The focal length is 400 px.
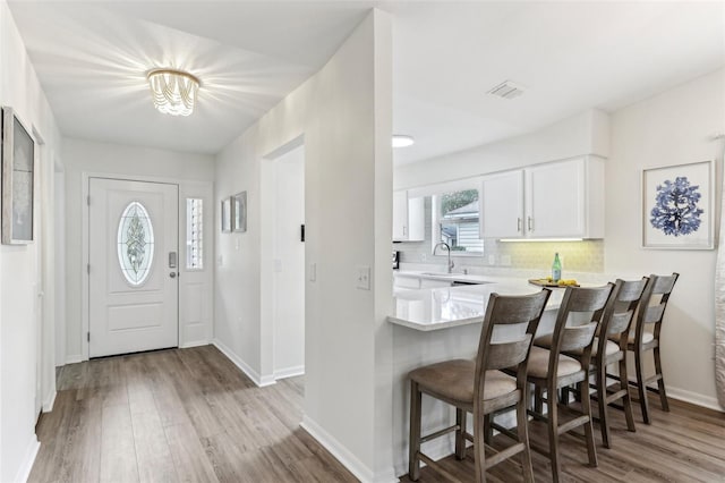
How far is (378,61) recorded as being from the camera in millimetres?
2125

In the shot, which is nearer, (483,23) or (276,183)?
(483,23)

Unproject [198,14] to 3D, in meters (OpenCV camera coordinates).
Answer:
(-0.84, -1.17, 2.04)

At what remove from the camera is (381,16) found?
2.11 meters

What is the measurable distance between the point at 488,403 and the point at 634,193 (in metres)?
2.73

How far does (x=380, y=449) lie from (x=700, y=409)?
2.65 metres

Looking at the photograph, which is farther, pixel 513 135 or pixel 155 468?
pixel 513 135

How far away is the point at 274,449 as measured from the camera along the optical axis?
2482 millimetres

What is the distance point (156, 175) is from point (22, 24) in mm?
2781

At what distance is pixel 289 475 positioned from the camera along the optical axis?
220 centimetres

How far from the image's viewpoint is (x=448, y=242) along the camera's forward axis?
5.38 meters

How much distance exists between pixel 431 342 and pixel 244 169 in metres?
2.75

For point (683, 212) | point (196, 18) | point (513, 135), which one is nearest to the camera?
point (196, 18)

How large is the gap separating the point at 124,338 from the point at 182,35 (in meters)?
3.71

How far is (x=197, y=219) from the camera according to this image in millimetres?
5055

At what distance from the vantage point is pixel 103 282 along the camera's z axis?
14.8 ft

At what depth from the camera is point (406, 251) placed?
602 centimetres

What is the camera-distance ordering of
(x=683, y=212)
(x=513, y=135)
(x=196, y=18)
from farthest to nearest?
1. (x=513, y=135)
2. (x=683, y=212)
3. (x=196, y=18)

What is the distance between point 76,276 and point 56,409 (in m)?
1.78

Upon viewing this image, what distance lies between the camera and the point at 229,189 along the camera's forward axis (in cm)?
453

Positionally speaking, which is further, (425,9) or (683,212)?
(683,212)

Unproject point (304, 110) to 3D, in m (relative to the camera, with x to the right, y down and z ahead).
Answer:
(-0.43, -0.96, 2.93)

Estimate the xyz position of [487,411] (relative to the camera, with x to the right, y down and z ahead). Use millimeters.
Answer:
(578, 782, 1838)
